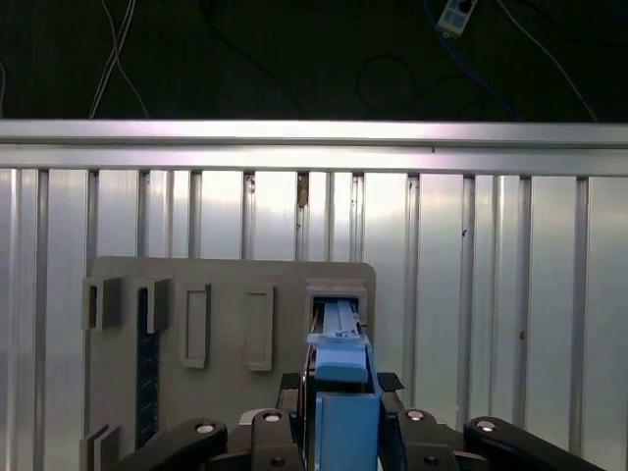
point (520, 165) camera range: 27.6 centimeters
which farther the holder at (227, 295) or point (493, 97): point (493, 97)
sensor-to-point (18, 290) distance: 29.5 centimeters
